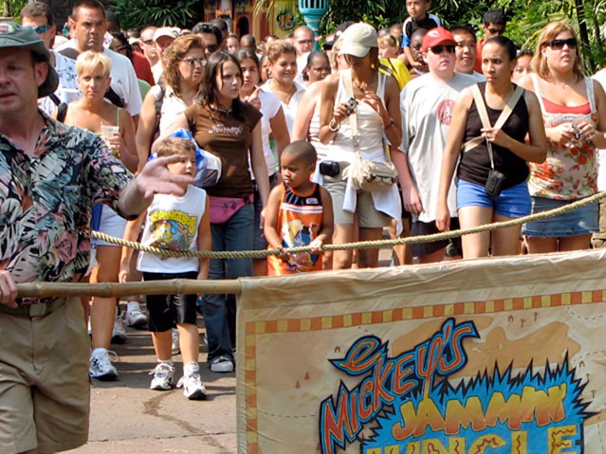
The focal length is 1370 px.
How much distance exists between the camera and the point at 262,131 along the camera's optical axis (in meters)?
9.57

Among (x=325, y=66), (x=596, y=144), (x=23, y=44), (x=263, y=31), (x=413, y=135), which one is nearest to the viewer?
(x=23, y=44)

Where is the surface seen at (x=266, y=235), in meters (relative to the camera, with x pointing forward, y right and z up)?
(8.60, -0.23, -0.05)

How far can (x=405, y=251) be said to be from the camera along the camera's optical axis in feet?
31.8

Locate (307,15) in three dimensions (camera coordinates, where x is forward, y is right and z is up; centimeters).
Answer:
(2143, 7, 328)

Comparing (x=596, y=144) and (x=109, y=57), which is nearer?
(x=596, y=144)

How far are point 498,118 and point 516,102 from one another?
0.15 metres

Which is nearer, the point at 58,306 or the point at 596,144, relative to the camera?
the point at 58,306

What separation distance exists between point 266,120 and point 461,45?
1.54m

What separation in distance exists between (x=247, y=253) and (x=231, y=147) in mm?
4081

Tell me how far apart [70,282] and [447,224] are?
437 cm

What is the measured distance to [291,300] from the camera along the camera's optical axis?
454cm

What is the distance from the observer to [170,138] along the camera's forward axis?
8007mm

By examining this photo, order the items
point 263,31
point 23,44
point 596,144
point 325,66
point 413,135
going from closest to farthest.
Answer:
point 23,44 → point 596,144 → point 413,135 → point 325,66 → point 263,31

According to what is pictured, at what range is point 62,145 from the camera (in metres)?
4.60

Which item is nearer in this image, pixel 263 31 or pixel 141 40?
pixel 141 40

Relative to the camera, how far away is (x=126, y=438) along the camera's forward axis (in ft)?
24.0

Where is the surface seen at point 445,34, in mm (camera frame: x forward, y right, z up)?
(9370, 961, 1300)

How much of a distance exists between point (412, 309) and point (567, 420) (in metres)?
0.76

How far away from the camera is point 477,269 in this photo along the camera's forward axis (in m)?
4.80

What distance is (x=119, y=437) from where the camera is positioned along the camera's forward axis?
734cm

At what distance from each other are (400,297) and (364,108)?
4485 mm

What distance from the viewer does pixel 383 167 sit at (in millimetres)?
9072
